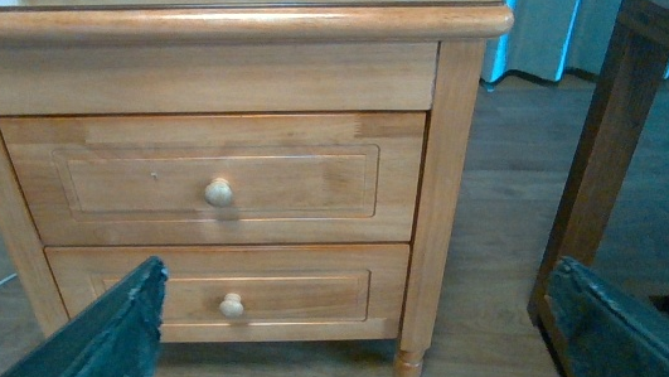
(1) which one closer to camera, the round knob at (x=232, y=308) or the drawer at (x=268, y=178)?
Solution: The drawer
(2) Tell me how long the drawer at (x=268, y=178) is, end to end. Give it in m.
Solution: 0.372m
